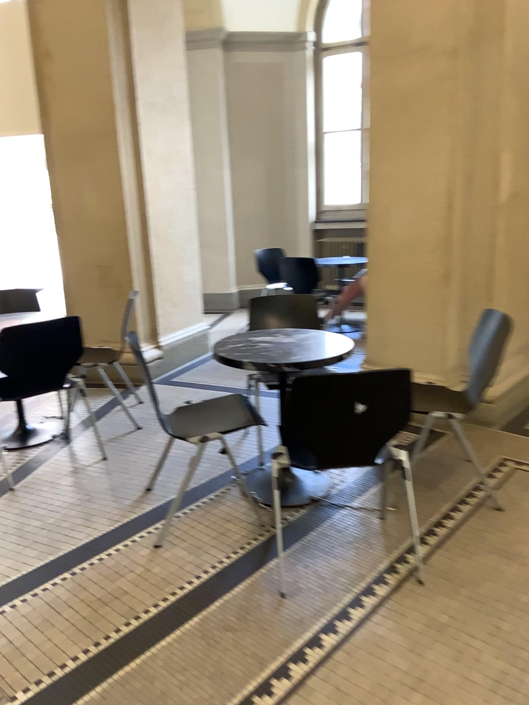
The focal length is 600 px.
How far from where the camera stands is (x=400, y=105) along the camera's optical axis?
3.34 metres

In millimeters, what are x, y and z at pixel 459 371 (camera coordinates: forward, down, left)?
(3538, 113, -1158)

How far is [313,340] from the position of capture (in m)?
2.77

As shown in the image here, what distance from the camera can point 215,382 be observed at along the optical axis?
4627mm

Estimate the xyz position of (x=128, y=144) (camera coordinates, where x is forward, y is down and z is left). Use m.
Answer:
(4.38, -1.53, 1.00)

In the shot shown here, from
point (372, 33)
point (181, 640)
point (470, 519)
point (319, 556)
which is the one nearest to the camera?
point (181, 640)

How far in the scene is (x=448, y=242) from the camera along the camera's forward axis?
3379 millimetres

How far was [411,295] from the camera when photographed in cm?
355

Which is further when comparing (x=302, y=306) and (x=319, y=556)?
(x=302, y=306)

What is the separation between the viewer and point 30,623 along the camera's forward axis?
6.61 ft

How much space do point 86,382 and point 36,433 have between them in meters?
1.01

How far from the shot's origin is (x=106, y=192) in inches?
174

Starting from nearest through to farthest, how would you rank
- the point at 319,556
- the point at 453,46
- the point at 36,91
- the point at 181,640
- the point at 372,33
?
the point at 181,640 < the point at 319,556 < the point at 453,46 < the point at 372,33 < the point at 36,91

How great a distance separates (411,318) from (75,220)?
2644mm

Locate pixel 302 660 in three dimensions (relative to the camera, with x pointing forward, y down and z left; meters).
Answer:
(1.81, 0.94, -0.12)

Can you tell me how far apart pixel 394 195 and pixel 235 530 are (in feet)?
6.97

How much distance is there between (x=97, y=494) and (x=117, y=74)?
2.99 m

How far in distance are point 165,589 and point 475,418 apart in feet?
7.12

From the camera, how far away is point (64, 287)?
478 centimetres

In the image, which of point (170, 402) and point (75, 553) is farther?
point (170, 402)

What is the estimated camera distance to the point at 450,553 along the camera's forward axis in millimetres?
2309

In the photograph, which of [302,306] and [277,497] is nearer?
[277,497]

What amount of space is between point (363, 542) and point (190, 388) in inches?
92.1
